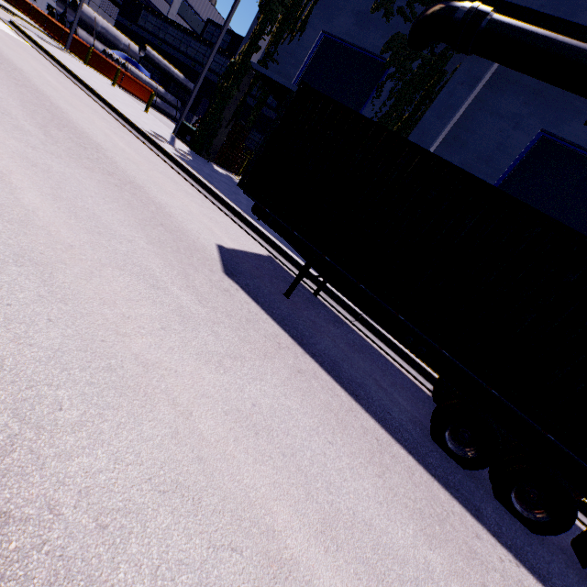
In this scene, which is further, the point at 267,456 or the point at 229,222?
the point at 229,222

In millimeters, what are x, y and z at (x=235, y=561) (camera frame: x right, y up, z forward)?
(-347, -1597, 1747)

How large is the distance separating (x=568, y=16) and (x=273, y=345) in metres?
13.0

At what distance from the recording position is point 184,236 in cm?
561

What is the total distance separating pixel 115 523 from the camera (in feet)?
5.14

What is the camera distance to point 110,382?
222 centimetres

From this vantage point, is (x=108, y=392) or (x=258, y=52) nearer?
(x=108, y=392)

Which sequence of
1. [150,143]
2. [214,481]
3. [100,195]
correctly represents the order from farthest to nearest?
[150,143] → [100,195] → [214,481]

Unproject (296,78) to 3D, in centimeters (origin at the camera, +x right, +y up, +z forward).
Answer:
(15, 1013, 1382)

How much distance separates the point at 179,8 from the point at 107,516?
56.5m

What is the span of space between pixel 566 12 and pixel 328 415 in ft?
43.8

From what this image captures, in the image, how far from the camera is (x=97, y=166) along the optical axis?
233 inches

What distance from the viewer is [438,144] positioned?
1117 centimetres

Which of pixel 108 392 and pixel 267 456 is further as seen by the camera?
pixel 267 456

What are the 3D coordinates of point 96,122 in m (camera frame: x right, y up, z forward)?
(-6.11, 5.31, 9.11)

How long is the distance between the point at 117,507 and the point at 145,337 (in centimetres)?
148

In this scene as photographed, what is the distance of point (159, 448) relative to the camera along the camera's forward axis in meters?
2.03

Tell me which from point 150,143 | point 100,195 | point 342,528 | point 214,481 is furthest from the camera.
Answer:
point 150,143

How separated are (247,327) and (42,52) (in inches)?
767

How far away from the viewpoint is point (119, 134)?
966 cm

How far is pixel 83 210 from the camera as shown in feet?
13.5

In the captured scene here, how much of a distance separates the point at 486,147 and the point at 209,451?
42.4ft

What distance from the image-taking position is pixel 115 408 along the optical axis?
208 centimetres
